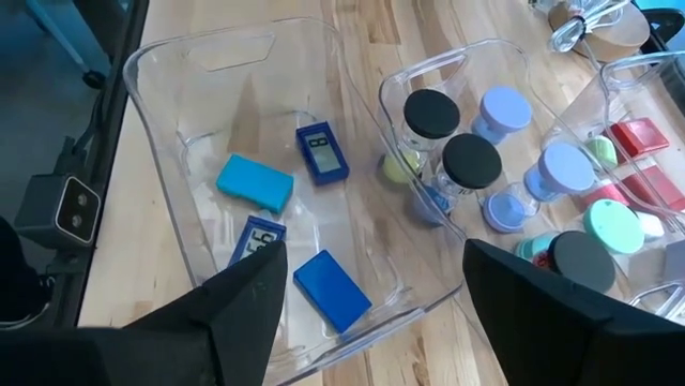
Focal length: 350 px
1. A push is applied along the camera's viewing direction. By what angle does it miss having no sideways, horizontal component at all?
Roughly 28°
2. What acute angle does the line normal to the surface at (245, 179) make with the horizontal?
Roughly 89°
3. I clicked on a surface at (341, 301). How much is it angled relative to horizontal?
Roughly 3°
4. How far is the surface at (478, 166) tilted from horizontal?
Roughly 3°
